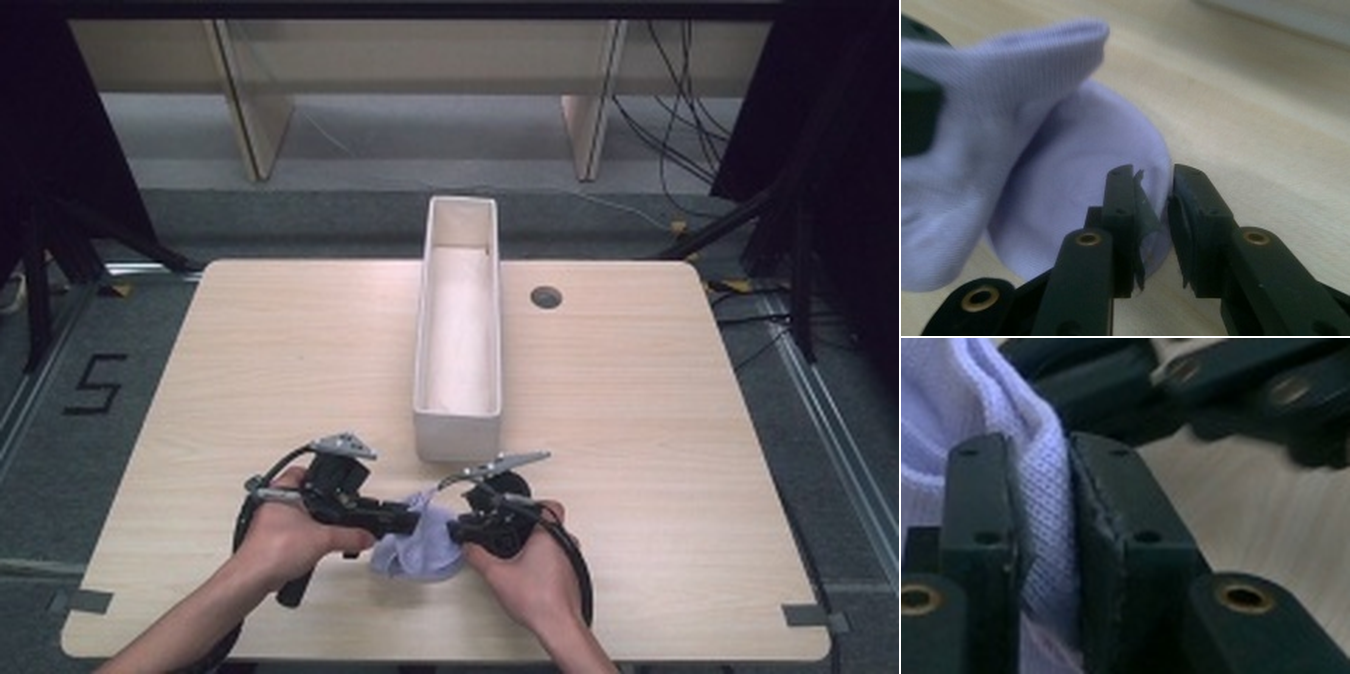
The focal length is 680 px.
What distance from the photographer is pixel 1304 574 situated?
238mm

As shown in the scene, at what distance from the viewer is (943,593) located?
0.213 ft

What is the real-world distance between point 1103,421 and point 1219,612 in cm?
9.7

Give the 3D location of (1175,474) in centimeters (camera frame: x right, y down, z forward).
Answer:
(1.5, -1.0, 22.0)

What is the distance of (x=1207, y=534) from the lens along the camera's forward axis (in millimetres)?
220

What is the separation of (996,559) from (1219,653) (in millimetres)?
23

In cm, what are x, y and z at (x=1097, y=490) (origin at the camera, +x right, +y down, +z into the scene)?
(-0.4, -0.2, 8.7)

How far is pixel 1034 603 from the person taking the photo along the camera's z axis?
90 millimetres

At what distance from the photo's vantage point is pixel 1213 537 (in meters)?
0.221

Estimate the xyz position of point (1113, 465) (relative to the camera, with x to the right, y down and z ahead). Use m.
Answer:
(-0.002, -0.006, 0.093)

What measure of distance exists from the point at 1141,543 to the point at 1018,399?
5.1 cm

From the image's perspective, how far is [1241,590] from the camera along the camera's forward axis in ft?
0.236

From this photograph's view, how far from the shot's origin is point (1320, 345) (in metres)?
0.139

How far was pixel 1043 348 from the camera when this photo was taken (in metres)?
0.167

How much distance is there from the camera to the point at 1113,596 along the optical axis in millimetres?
76
